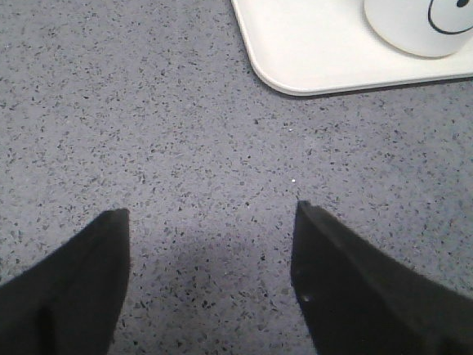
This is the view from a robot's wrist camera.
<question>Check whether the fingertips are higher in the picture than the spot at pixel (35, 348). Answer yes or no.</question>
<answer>Yes.</answer>
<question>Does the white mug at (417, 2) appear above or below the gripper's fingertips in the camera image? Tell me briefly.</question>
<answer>The white mug at (417, 2) appears above the gripper's fingertips in the camera image.</answer>
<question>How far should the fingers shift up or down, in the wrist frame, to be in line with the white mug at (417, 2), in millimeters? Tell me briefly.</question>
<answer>Estimate: 63 millimeters up.</answer>
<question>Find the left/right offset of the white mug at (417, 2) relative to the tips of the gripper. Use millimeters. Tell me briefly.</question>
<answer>147 millimeters right to line up with the white mug at (417, 2).</answer>
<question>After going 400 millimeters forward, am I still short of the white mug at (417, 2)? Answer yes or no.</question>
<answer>no</answer>
